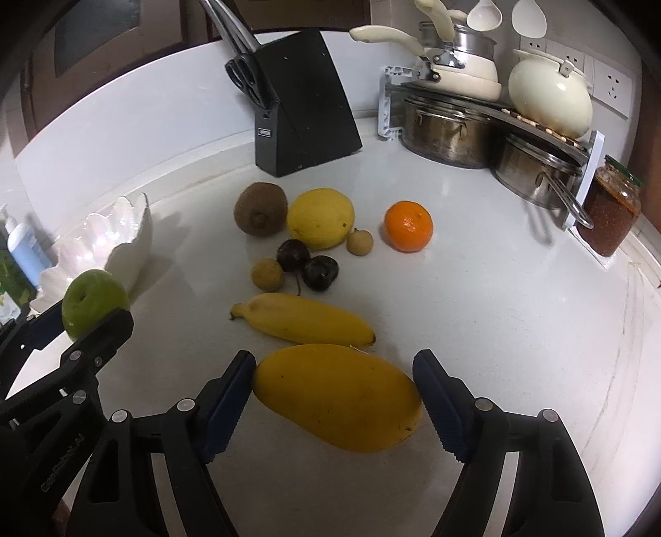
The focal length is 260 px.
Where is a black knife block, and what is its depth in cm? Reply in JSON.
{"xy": [301, 112], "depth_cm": 29.6}
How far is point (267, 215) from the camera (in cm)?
22.7
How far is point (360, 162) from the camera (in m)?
0.380
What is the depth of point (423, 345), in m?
0.167
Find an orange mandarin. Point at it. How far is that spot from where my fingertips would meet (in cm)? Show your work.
Where the fingertips would meet: pixel (336, 354), depth ≈ 12.9 cm
Orange mandarin: pixel (407, 226), depth ≈ 20.7 cm
Forward = object depth - fingertip depth = 20.7 - 12.9 = 7.8 cm
Right of the fingertips ≈ 6.2 cm
Down from the fingertips ≈ -8.6 cm
Straight-line distance = √(forward² + right² + down²) = √(7.8² + 6.2² + (-8.6)²) = 13.2 cm
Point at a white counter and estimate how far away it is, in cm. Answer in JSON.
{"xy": [495, 289], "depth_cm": 19.6}
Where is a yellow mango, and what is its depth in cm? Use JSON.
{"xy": [336, 397], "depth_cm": 8.6}
